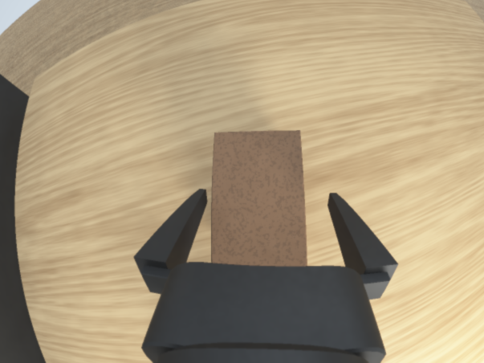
Which is closer to the manipulator's fingertips, pixel 387,42 or the box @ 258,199?
box
Robot, how far up or down in your own frame do you need to shift to line up with pixel 368,22? (Unit: centimeters) A rough figure will do.
18 up
How far do I need to slide sideways to line up with pixel 128,92? (Unit: centimeters) A rough figure will do.
21 left
Vertical offset of pixel 128,92 w.r.t. gripper axis, tool frame. (Unit: centimeters) A rough figure will do.
7 up
For alignment with pixel 368,22, what lateral step should the arm take? (Unit: centimeters) A rough figure will do.
17 right
How much approach distance remains between the fingertips and pixel 128,92? (Unit: centimeters) A rough figure will do.
16
